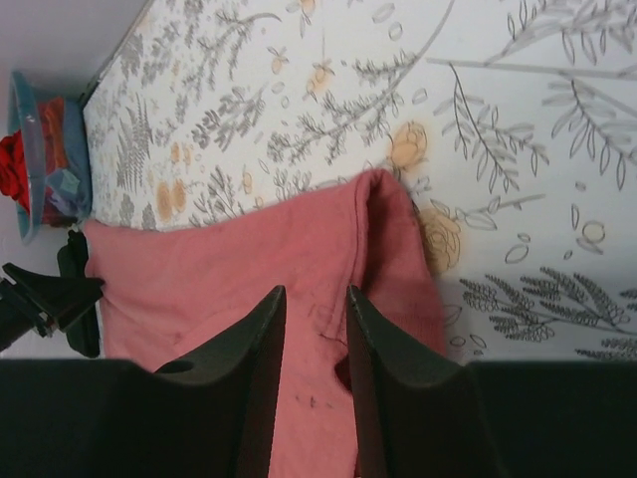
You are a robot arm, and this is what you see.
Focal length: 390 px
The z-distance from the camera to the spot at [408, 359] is 7.9 centimeters.
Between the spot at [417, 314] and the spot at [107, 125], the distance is 51.1 centimeters.
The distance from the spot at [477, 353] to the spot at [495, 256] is 3.8 centimeters.
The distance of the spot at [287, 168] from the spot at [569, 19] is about 14.6 centimeters.
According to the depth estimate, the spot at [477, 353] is 14.6 centimeters from the camera.
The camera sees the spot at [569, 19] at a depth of 11.3 centimeters.
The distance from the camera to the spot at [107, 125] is 51.3 centimeters.
